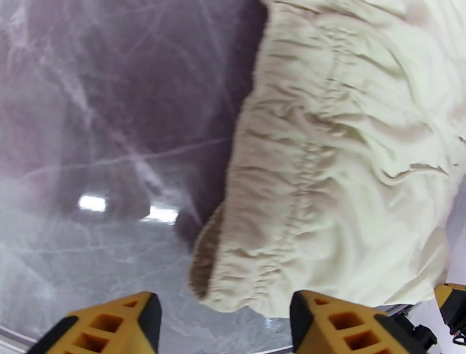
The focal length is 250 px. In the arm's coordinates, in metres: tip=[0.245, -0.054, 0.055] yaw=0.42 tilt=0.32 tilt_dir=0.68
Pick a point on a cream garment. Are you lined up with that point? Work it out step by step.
Cream garment: pixel (346, 171)
Spot straight below the gripper: (204, 242)
Offset right in the picture ~ 0.090 m
Offset up in the picture ~ 0.032 m
Picture right, in the arm's axes = (cos(yaw), sin(yaw)) = (cos(0.42), sin(0.42)) = (0.913, 0.408)
Picture up, in the arm's axes = (-sin(yaw), cos(yaw)) = (-0.408, 0.913)
Move = offset right * picture right + offset up * picture up = 0.090 * (0.913, 0.408) + 0.032 * (-0.408, 0.913) = (0.069, 0.066) m
Target = tip + move = (0.245, -0.054) + (0.069, 0.066) = (0.314, 0.012) m
Distance to move = sqrt(0.069**2 + 0.066**2) = 0.095 m
Lined up (within 0.02 m)? 0.095 >= 0.02, so no
